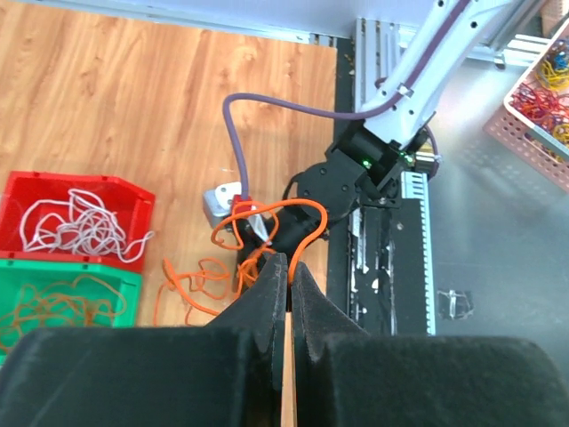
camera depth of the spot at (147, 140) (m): 0.63
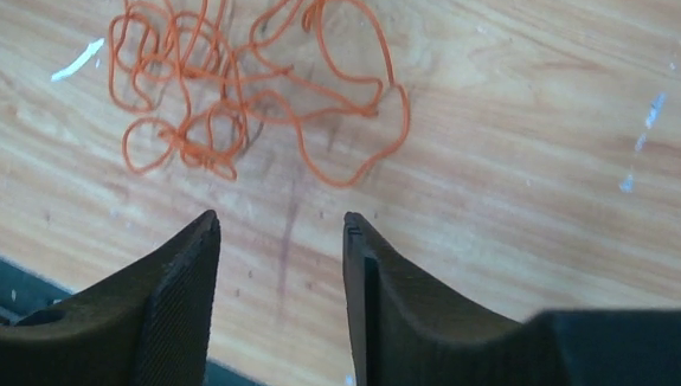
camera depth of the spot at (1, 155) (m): 0.25
